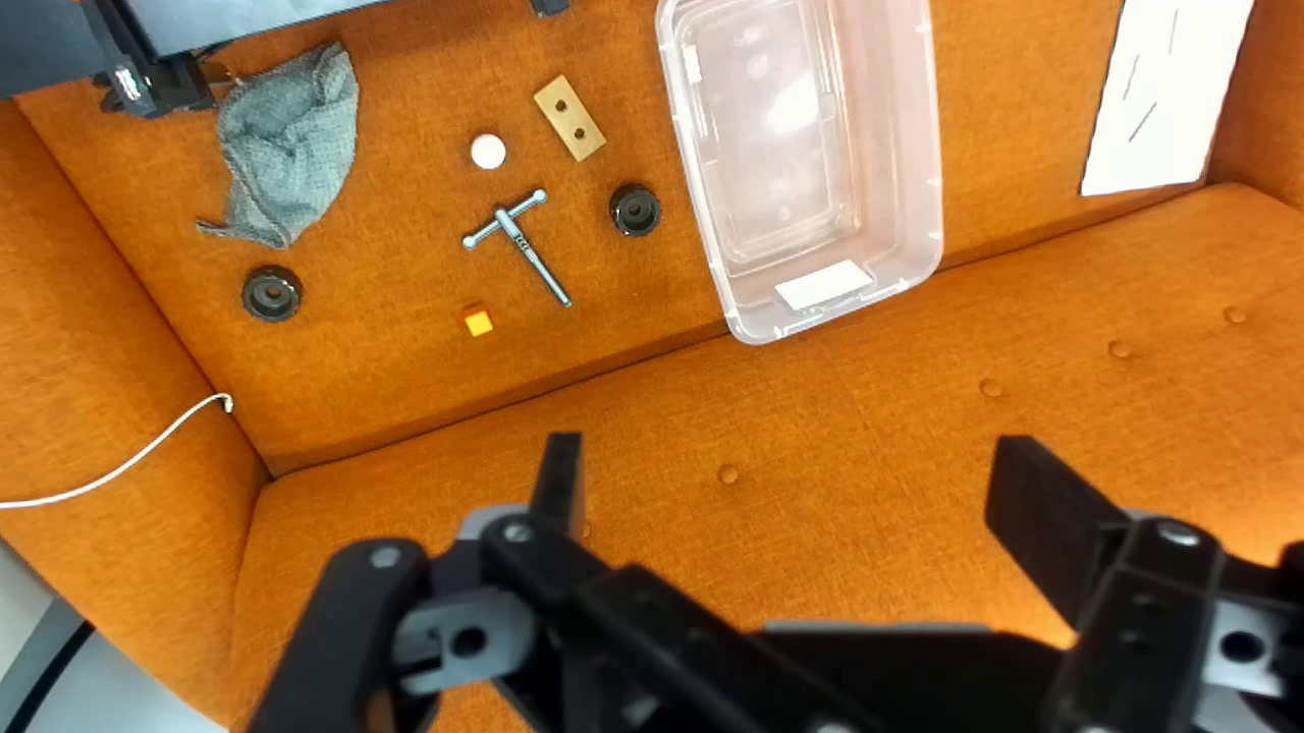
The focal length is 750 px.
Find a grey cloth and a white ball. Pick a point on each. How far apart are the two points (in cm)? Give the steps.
Grey cloth: pixel (289, 144), depth ≈ 75.2 cm
White ball: pixel (488, 152), depth ≈ 80.3 cm
Gap across the image ≈ 18.8 cm
Depth gap = 80.3 − 75.2 = 5.1 cm
Total distance = √(gap across the image² + depth gap²) = √(18.8² + 5.1²) = 19.5 cm
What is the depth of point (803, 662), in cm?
9.0
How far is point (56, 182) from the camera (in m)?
0.739
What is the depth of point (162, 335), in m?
0.835
